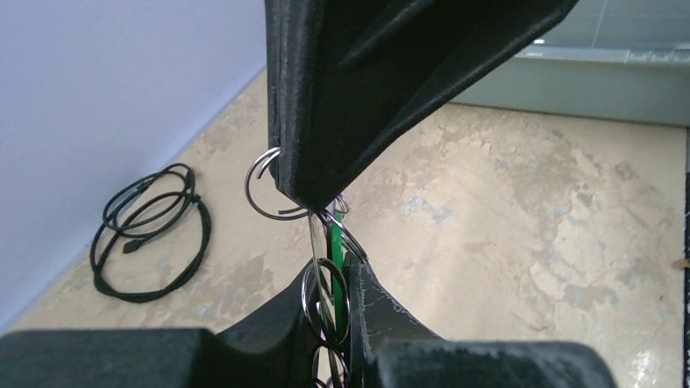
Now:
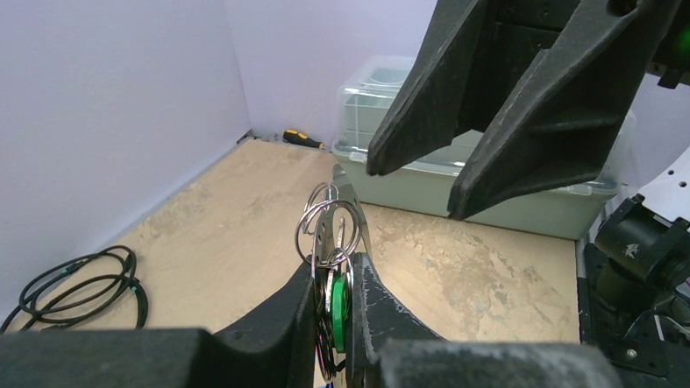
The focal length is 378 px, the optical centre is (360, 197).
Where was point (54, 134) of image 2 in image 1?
[94, 53]
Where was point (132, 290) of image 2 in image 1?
[195, 205]
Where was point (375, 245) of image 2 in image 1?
[436, 147]
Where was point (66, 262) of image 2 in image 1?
[136, 181]
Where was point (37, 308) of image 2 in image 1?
[118, 225]
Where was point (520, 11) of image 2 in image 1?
out of view
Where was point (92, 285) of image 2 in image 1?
[160, 202]
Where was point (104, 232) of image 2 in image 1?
[163, 152]
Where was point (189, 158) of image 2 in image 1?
[234, 67]
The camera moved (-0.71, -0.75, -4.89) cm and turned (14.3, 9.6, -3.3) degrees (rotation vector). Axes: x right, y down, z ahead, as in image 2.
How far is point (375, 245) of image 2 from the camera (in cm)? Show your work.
Same point in image 1: (436, 147)
Lens distortion: small
Without the rotation = (436, 147) rotated by (-14.3, -9.6, 3.3) degrees = (371, 245)
Shift in x = 371 - 375 = -4 px, too small to triangulate
Depth by eye ≈ 59.8 cm
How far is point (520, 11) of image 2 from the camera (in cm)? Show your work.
Same point in image 1: out of view, so can't triangulate
Depth by eye ≈ 15.4 cm
